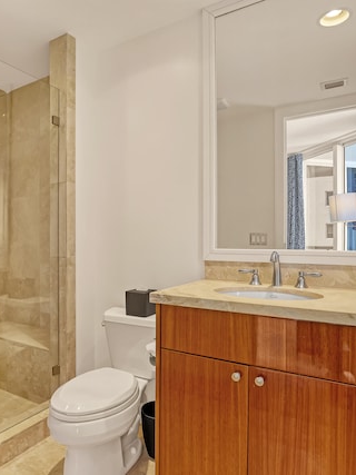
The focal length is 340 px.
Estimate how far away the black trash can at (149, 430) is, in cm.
168.6
